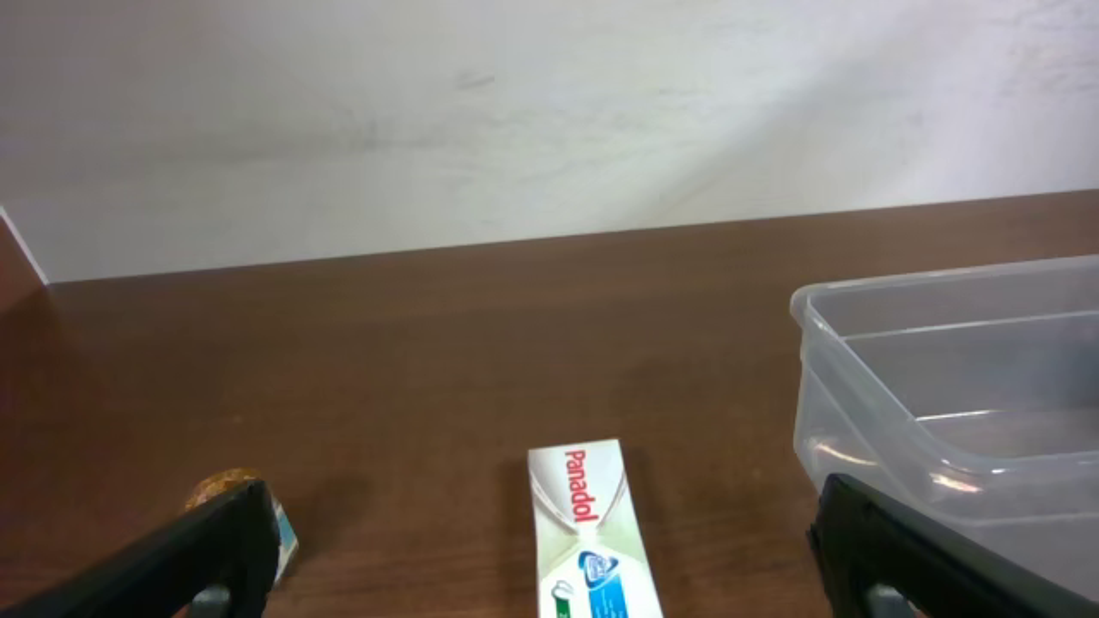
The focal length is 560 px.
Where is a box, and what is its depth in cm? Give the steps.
Position in the image: (593, 563)
Edge pixels: (537, 535), (638, 528)
Apparent size = sqrt((638 - 537)**2 + (535 - 528)**2) = 101 px
Actual size ~ 4.6 cm
Distance = focal length * actual size / apparent size = 560 * 4.6 / 101 = 25.5 cm
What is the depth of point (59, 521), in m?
0.32
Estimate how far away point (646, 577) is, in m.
0.23
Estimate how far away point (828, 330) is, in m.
0.26
